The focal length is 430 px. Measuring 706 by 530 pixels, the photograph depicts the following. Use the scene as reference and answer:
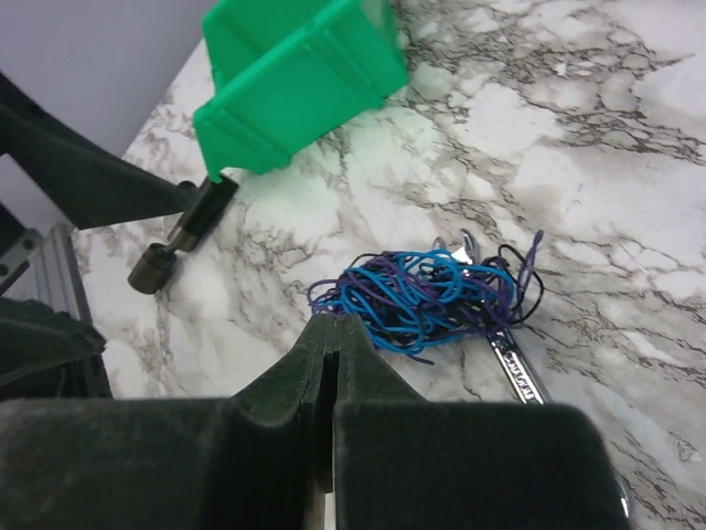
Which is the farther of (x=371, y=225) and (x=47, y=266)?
(x=47, y=266)

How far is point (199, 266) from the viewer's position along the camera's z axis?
0.375 meters

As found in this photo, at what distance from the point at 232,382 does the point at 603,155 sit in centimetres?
26.5

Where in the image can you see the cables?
(430, 293)

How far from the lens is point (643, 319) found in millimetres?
176

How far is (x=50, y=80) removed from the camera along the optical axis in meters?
0.529

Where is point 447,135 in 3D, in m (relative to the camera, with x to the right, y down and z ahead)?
(0.056, -0.081, 0.266)

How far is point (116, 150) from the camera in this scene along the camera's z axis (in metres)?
0.611

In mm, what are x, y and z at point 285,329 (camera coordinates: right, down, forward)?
(-47, 42, 290)

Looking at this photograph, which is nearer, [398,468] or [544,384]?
[398,468]

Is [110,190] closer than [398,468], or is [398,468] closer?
[398,468]

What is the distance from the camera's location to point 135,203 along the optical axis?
22.3cm

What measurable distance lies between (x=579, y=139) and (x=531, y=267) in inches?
2.85

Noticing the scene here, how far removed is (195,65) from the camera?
52.5 centimetres

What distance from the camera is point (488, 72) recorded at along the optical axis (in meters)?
0.264

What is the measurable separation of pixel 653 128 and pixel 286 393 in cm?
21.1

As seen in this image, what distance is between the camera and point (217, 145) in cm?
31.6

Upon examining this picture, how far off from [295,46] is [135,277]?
0.244 metres
